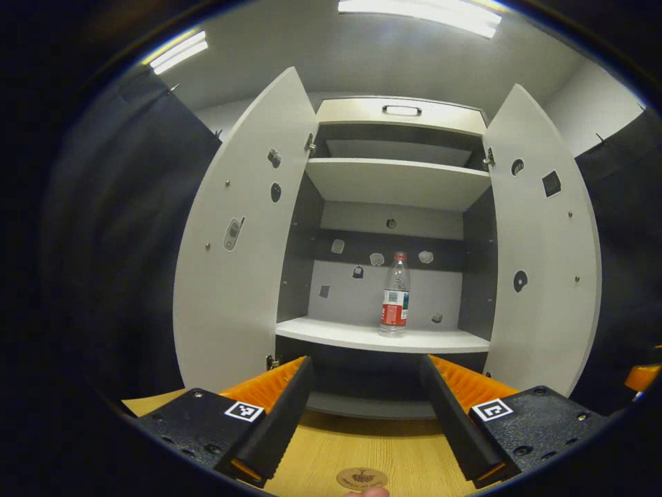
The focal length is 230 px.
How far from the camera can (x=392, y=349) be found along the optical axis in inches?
15.52

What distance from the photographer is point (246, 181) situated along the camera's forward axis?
1.046ft

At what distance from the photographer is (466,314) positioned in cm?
54.2

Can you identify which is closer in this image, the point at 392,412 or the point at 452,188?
the point at 392,412

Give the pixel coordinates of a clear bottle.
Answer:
(396, 294)

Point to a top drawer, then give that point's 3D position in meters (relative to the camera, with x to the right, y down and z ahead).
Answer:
(400, 110), at (0.181, -0.458, 0.501)

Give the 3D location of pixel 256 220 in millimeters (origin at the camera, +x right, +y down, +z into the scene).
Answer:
(-130, -54, 364)

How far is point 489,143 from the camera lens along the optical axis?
39.1 cm

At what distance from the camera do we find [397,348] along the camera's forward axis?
0.39m

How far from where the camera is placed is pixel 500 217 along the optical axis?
1.221ft

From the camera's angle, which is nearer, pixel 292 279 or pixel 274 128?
pixel 274 128

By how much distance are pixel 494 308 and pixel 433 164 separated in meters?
0.41

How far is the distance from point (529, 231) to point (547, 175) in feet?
0.39

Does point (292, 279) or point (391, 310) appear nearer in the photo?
point (391, 310)

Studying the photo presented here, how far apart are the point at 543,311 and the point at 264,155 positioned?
0.54 m

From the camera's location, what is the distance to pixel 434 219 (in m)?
0.69

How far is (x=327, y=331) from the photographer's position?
0.49 m

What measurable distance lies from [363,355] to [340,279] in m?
0.31

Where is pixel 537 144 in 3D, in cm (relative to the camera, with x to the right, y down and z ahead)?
(33.3, -20.8, 20.4)
